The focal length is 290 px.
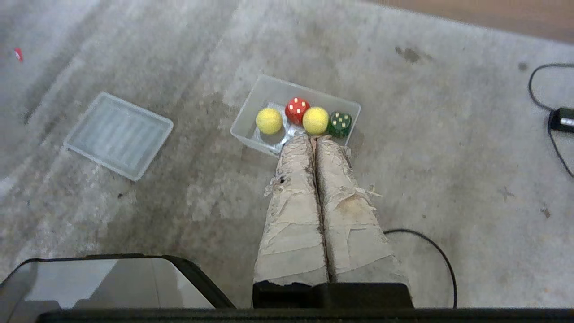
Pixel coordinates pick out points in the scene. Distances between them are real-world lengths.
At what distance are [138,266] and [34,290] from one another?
16.1 cm

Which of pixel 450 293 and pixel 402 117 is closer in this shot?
pixel 450 293

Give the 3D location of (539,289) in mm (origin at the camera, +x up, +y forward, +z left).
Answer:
(-254, 580, -514)

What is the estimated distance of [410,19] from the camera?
830mm

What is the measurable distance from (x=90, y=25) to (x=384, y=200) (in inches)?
42.22

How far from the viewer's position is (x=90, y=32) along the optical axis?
0.938m

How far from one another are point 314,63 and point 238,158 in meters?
0.344

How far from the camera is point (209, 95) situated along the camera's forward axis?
804 mm

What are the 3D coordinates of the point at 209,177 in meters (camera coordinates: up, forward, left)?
(-0.035, 0.722, 0.194)

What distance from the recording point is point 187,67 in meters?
0.846

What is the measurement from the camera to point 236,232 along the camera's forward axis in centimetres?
67.0

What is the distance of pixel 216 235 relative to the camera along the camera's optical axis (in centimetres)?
67.2

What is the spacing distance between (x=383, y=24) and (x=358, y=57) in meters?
0.136

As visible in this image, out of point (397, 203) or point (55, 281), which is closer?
point (55, 281)

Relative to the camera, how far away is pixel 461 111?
0.718 m

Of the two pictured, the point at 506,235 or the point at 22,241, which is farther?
the point at 22,241

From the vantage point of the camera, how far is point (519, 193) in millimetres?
645

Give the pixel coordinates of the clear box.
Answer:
(251, 114)
